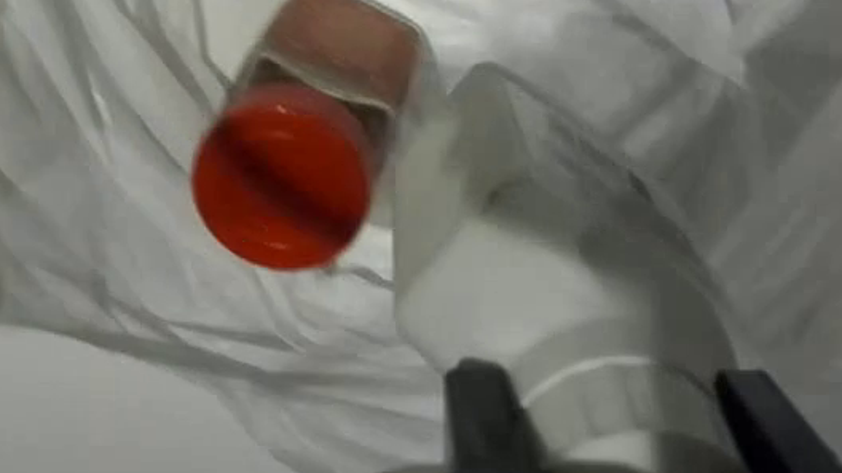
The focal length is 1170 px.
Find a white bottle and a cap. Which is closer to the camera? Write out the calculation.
White bottle: pixel (555, 285), depth: about 16.5 cm
Cap: pixel (286, 155), depth: about 27.4 cm
Depths: 16.5 < 27.4
Closer: white bottle
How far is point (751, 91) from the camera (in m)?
0.35
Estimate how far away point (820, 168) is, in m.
0.31
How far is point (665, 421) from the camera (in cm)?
14.5
